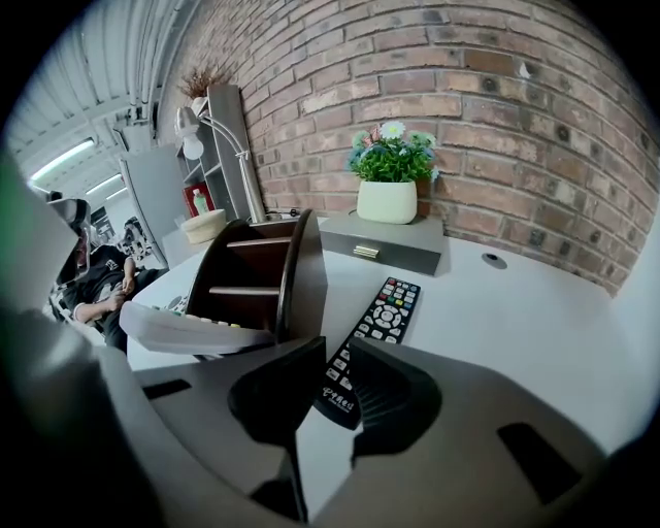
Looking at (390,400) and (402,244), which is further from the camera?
(402,244)

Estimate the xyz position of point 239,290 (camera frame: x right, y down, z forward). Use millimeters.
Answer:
(-78, 23, 116)

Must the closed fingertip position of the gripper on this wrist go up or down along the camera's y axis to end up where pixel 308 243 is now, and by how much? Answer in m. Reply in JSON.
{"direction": "up", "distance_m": 0.070}

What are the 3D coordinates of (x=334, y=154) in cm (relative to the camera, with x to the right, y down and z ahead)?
(-0.1, -29.6, 37.9)

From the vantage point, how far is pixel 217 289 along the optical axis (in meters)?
0.119

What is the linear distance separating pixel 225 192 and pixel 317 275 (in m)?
0.852

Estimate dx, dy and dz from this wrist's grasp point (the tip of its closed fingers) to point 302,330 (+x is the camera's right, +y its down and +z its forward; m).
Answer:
(-0.021, 0.005, 0.019)

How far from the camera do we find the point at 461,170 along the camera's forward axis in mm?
247

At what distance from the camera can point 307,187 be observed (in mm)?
488

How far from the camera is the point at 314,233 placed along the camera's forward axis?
0.166 m

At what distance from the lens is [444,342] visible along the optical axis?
5.60 inches

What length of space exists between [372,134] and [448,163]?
0.572ft

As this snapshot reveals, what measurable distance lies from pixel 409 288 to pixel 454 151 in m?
0.303

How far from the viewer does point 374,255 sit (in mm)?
258

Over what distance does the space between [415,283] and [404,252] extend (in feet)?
0.167

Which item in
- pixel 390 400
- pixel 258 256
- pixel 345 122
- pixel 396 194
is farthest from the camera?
pixel 345 122

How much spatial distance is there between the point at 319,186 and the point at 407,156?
0.975 ft

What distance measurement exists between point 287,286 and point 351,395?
9.8cm

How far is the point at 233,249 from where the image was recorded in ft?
0.476

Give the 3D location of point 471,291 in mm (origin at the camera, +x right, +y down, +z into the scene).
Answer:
(210, 45, 193)

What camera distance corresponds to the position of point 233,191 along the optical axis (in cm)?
52.3

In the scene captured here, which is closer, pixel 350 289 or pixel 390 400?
pixel 390 400

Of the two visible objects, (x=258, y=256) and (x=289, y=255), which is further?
(x=258, y=256)

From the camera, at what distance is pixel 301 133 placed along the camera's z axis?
388 mm

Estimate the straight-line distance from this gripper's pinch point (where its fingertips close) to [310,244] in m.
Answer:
0.084

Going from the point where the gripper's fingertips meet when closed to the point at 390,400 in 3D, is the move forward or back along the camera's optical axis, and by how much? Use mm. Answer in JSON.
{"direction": "back", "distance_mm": 44}

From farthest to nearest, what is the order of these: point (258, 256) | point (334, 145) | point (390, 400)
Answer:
1. point (334, 145)
2. point (258, 256)
3. point (390, 400)
